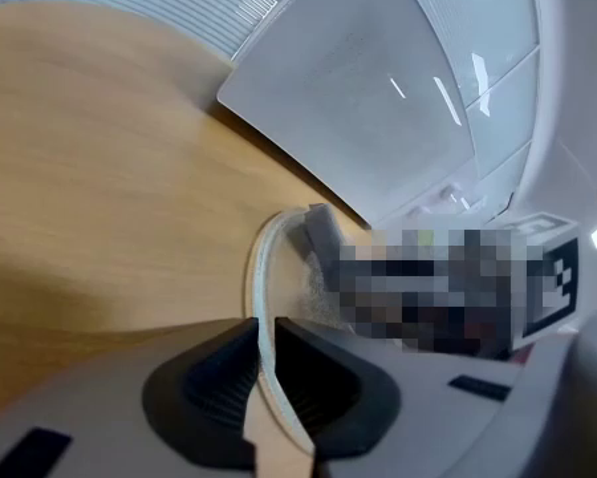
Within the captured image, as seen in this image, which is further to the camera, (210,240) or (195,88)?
(195,88)

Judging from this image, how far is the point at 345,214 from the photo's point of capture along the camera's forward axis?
37.0 cm

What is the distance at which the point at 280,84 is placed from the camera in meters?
0.180

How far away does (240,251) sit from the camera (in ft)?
0.449

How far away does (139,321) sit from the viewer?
0.069 metres

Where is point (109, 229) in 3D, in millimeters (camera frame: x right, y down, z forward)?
(-93, -3, 73)

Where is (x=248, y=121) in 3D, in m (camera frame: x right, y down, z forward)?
(-0.055, -0.138, 0.207)

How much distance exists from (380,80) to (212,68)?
34.3 centimetres

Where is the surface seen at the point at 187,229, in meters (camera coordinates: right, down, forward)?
(-0.068, -0.006, 0.111)

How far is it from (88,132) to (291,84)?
0.642 feet

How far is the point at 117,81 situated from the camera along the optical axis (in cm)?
10.7

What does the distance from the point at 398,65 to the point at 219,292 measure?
28.9 centimetres

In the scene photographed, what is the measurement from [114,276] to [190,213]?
63mm

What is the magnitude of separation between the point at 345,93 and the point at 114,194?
24.5cm

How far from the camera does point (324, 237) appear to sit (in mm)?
169

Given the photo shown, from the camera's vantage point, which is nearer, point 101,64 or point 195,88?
point 101,64

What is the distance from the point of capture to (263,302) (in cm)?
13.3

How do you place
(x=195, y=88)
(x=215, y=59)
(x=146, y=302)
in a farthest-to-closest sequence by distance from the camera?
1. (x=215, y=59)
2. (x=195, y=88)
3. (x=146, y=302)

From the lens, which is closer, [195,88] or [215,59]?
[195,88]

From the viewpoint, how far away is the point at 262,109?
199mm

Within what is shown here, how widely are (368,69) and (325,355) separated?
263 millimetres

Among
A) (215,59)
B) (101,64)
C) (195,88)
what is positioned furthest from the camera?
(215,59)

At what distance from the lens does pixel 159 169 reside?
0.113 meters
